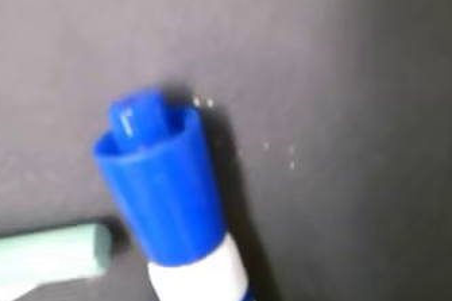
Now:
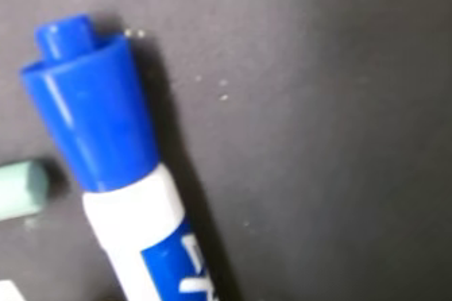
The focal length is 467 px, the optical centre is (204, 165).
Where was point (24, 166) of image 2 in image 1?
[91, 230]
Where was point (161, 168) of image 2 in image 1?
[227, 240]
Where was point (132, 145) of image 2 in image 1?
[202, 224]
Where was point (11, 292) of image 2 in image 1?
out of view
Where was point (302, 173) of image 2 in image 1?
[368, 238]
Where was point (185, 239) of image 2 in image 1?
out of view
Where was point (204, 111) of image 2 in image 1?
[269, 177]
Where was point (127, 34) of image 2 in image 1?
[196, 104]
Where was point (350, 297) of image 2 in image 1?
out of view
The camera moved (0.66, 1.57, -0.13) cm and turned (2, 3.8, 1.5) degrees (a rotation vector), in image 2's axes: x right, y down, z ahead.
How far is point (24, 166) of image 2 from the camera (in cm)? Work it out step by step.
Match in image 1: (91, 230)
Lens distortion: small
With the camera's turn undone = (91, 230) rotated by (-2, -3.8, -1.5) degrees = (59, 252)
Disparity in y = 252 − 166 = 86 px
Pixels from centre = 252 − 165 = 87 px
Depth = (focal length × move down − pixels from centre × move ahead) ÷ disparity = (467 × 1.57 − 87 × (-0.13)) ÷ 86 = (733.19 − (-11.31)) ÷ 86 = 744.5 ÷ 86 = 8.7 cm
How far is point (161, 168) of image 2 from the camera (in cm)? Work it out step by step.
Match in image 1: (227, 240)
Lens distortion: small
With the camera's turn undone = (227, 240) rotated by (-2, -3.8, -1.5) degrees = (198, 256)
Disparity in y = 256 − 168 = 88 px
Pixels from centre = 256 − 165 = 91 px
Depth = (focal length × move down − pixels from centre × move ahead) ÷ disparity = (467 × 1.57 − 91 × (-0.13)) ÷ 88 = (733.19 − (-11.83)) ÷ 88 = 745.02 ÷ 88 = 8.5 cm
